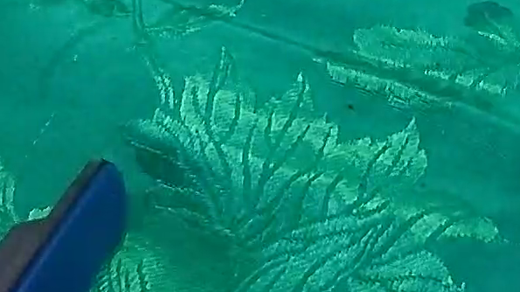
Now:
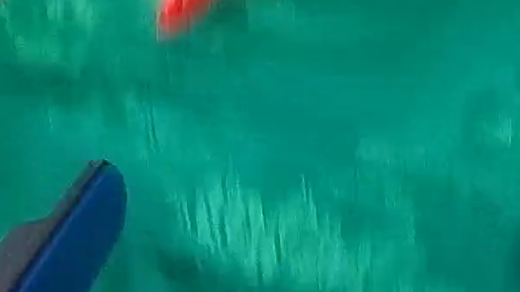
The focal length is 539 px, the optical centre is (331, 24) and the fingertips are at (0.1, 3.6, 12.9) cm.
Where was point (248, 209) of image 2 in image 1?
[239, 102]
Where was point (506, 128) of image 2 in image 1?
[508, 35]
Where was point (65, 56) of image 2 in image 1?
out of view
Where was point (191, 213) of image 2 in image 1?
[179, 104]
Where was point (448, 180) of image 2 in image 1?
[450, 81]
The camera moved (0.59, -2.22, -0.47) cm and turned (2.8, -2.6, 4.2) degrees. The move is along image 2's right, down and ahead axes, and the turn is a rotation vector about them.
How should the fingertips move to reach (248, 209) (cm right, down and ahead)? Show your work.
In image 1: (239, 102)
Lens distortion: too large to triangulate
Depth ~ 12.7 cm
Right of the camera ~ -2.1 cm
Down from the camera ~ 4.6 cm
From the fingertips = (right, down, depth) - fingertips = (-2.1, 4.6, 12.7) - (0.1, 3.6, 12.9) = (-2.2, 1.0, -0.2) cm
Would closing now pinch that exact spot? maybe
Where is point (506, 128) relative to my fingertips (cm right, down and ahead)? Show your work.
In image 1: (508, 35)
Lens distortion: too large to triangulate
Depth ~ 13.6 cm
Right of the camera ~ 4.6 cm
Down from the camera ~ 2.8 cm
From the fingertips = (right, down, depth) - fingertips = (4.6, 2.8, 13.6) - (0.1, 3.6, 12.9) = (4.5, -0.8, 0.7) cm
Would closing now pinch that exact spot? maybe
